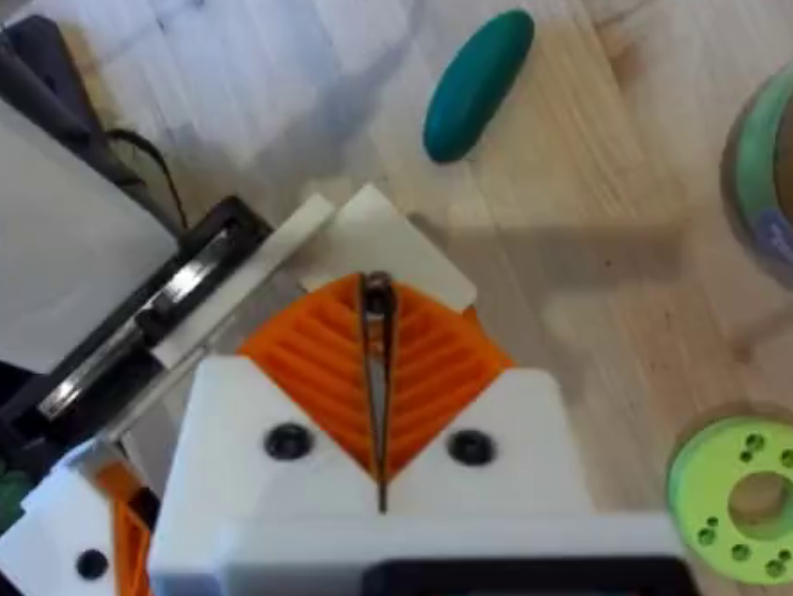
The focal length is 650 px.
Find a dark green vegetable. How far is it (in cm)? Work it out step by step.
Pixel: (480, 84)
Edge pixels: (429, 156), (522, 9)
Size in pixels = sqrt((522 - 429)^2 + (156 - 9)^2) = 174 px
Actual size: about 9.1 cm
Distance = focal length * actual size / size in pixels = 650 * 9.1 / 174 = 34.0 cm
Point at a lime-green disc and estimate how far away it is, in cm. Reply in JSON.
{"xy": [760, 483], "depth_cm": 36.2}
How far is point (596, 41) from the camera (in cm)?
35.9
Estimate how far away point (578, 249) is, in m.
0.368
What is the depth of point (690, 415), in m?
0.366
